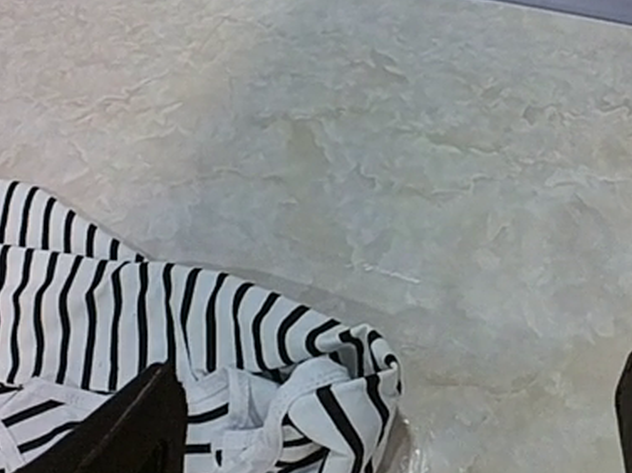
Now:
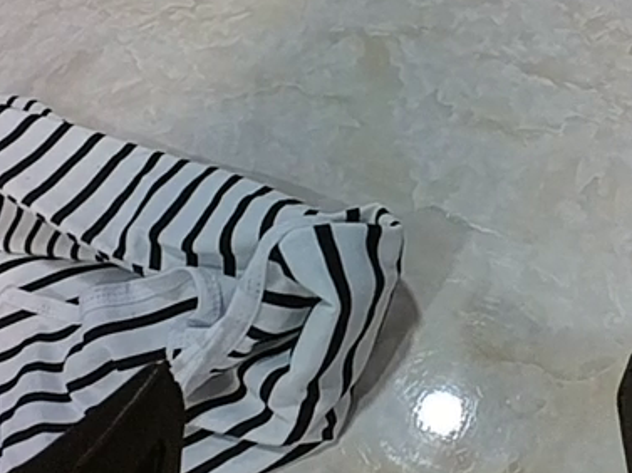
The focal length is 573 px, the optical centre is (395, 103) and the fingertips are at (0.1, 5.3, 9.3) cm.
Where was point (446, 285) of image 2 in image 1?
[392, 331]
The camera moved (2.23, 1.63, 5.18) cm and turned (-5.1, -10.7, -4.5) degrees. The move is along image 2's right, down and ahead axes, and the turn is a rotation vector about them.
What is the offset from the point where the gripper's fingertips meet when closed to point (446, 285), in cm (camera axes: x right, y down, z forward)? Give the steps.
In image 1: (392, 331)
Lens distortion: too large to triangulate
Depth ~ 26.4 cm
Right of the camera ~ 2.5 cm
Down from the camera ~ 8.7 cm
From the fingertips = (right, down, depth) - fingertips = (2.5, 8.7, 26.4) - (0.1, 5.3, 9.3) = (2.4, 3.4, 17.1) cm
Is that point where the fingertips would close? no
